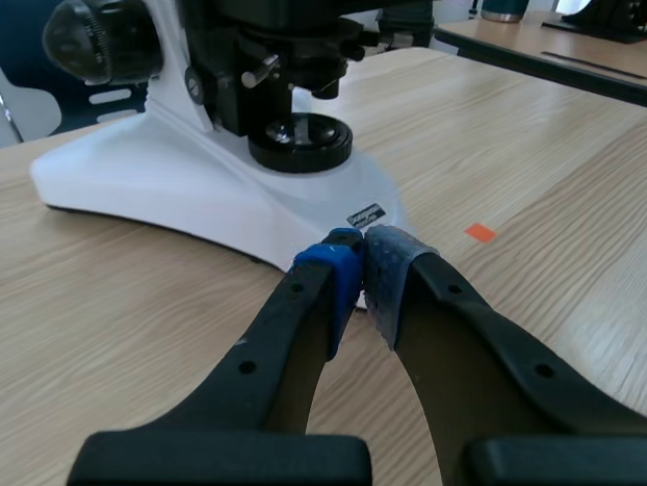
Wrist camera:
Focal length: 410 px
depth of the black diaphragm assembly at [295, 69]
20.8 cm.
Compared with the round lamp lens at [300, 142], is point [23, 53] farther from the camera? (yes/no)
Yes.
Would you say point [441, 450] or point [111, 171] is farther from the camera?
Point [111, 171].
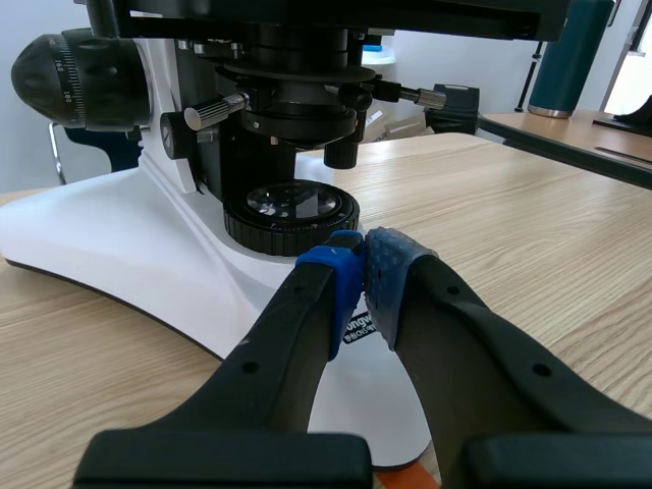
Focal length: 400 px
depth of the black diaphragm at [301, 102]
14.5 cm.
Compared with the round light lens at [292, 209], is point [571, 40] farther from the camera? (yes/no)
Yes.
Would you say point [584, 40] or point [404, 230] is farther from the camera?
Point [584, 40].
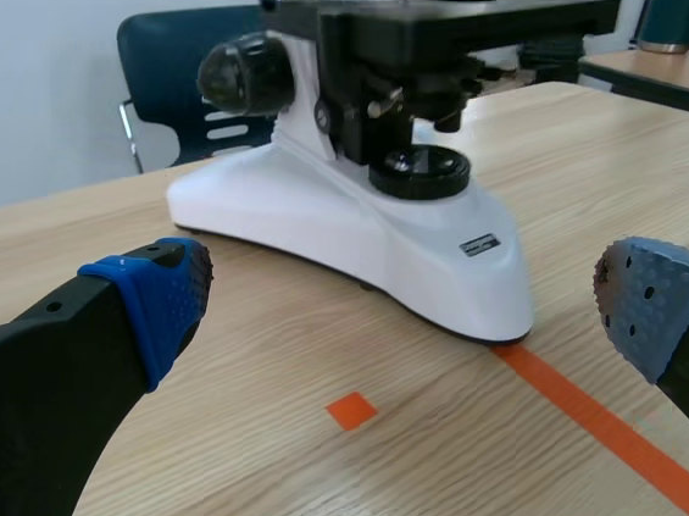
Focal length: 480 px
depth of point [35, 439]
6.8 cm.
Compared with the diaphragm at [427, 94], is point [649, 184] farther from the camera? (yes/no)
Yes.
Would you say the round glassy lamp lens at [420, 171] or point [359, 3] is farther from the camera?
The round glassy lamp lens at [420, 171].
